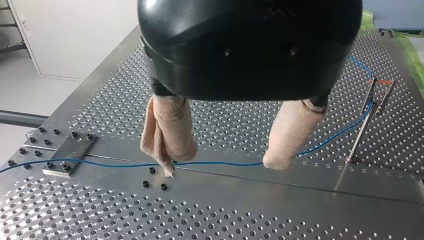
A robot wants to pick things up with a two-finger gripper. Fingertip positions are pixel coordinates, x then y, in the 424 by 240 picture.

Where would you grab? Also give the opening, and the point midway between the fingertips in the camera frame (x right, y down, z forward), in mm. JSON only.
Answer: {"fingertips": [[365, 93], [395, 102]], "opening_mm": 43, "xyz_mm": [251, -48, 464]}

